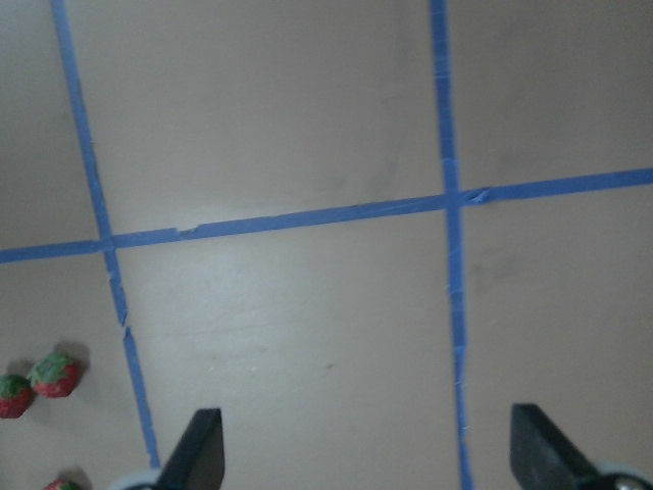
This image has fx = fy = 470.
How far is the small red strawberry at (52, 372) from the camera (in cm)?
42.7
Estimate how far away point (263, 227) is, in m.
0.396
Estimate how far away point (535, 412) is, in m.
0.136
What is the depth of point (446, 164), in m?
0.367
